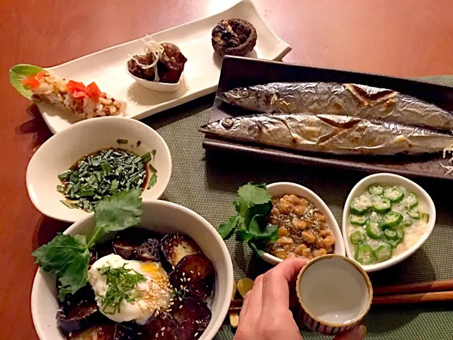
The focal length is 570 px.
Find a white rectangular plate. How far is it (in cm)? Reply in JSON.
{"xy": [193, 70], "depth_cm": 59.9}
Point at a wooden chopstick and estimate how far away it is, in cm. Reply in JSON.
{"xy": [413, 292], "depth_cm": 49.0}
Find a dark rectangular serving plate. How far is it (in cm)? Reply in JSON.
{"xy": [395, 163], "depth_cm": 55.9}
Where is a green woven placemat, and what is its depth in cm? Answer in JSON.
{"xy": [334, 188], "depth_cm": 54.5}
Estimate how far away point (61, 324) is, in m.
0.388
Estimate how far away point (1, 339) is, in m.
0.456
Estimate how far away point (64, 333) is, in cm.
39.1
